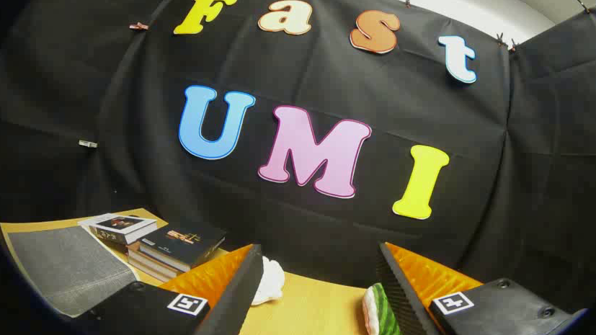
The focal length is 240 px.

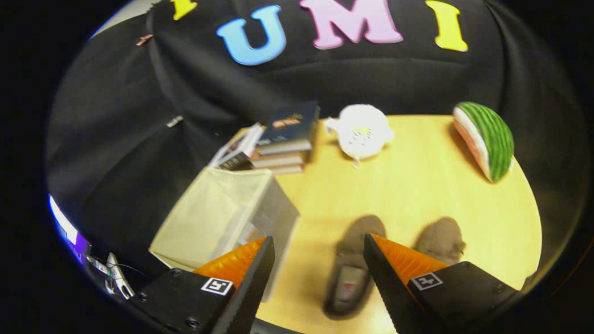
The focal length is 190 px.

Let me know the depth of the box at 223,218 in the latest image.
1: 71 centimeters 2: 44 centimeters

2

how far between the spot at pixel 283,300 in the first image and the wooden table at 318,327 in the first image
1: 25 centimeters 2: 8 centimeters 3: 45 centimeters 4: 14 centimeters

4

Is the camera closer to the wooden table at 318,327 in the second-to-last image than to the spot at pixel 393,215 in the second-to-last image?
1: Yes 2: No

1

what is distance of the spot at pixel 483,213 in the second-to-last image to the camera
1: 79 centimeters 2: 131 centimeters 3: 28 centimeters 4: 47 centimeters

1

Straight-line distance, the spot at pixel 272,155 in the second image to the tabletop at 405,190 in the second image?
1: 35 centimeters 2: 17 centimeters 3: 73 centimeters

1

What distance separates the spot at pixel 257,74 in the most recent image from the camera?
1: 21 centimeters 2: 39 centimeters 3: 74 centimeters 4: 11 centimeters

3

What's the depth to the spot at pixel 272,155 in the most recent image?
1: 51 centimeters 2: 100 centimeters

1

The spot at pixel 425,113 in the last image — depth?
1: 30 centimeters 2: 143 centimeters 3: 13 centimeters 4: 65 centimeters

4

